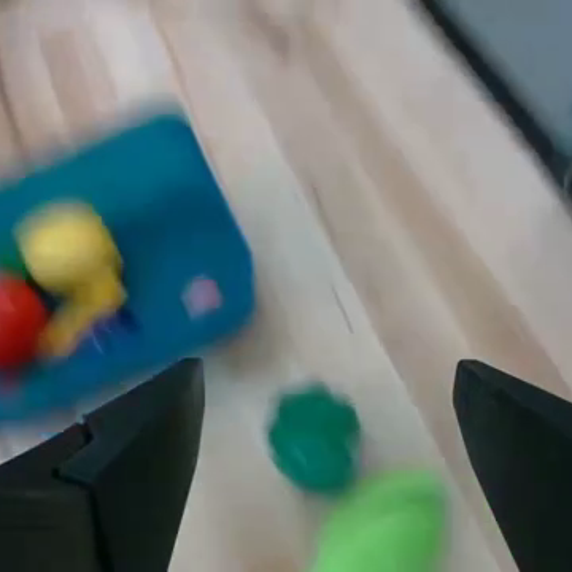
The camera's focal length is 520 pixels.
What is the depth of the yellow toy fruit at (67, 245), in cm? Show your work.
Real size ~ 5.2 cm
Edges: (26, 266), (106, 227)
Apparent size = sqrt((106 - 26)**2 + (266 - 227)**2) = 89 px
Distance = focal length * real size / apparent size = 520 * 5.2 / 89 = 30.4 cm
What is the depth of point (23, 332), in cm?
29.5
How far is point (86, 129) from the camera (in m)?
0.40
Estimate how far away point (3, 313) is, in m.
0.29
